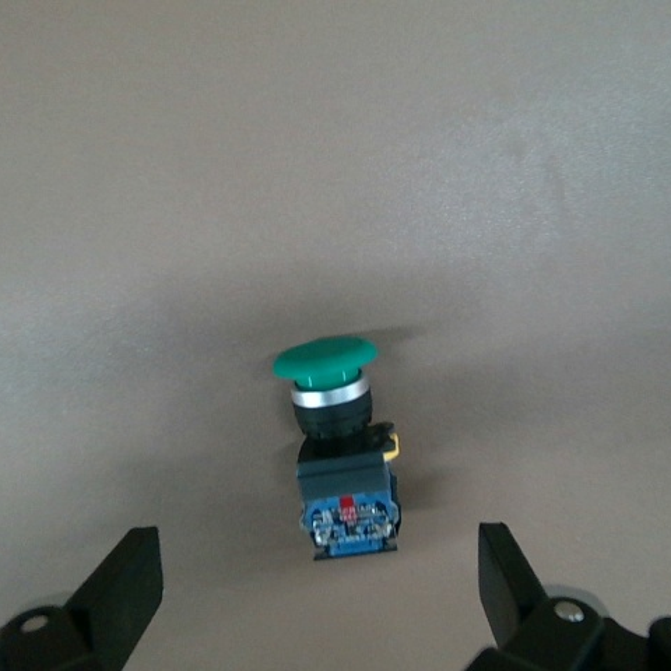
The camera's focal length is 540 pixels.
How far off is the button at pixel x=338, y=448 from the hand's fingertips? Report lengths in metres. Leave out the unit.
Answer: 0.038
